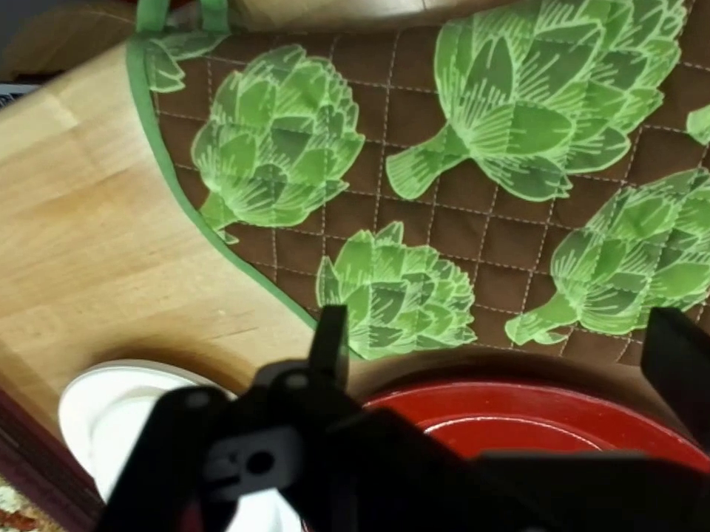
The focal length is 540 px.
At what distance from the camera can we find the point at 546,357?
25.9 centimetres

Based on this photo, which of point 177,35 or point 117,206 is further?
point 117,206

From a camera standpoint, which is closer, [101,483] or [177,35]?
[177,35]

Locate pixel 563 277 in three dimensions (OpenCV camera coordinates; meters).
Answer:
(0.082, 0.004, 0.207)

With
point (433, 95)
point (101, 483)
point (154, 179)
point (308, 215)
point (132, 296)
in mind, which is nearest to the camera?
point (433, 95)

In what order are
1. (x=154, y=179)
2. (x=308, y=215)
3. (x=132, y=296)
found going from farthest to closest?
(x=132, y=296), (x=154, y=179), (x=308, y=215)

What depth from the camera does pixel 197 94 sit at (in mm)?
202

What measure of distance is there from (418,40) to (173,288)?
0.641ft

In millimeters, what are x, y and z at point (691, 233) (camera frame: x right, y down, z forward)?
(118, -12, 182)

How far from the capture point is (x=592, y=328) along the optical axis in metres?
0.213

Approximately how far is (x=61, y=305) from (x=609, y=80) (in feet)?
1.035

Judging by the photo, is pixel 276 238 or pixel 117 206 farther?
pixel 117 206

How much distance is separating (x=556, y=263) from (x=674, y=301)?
0.149 ft

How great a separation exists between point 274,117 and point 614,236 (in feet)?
0.436

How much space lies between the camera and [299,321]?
0.972ft

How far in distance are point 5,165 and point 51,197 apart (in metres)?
0.025

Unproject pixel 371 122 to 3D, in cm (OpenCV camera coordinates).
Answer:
(0.6, -5.2, 19.6)

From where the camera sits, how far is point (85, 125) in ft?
0.862

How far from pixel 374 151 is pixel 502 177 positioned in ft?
0.158

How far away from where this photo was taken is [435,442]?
0.288ft

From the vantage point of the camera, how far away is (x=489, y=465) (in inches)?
3.52

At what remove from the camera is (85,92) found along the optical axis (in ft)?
0.831

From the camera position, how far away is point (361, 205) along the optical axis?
0.702 feet
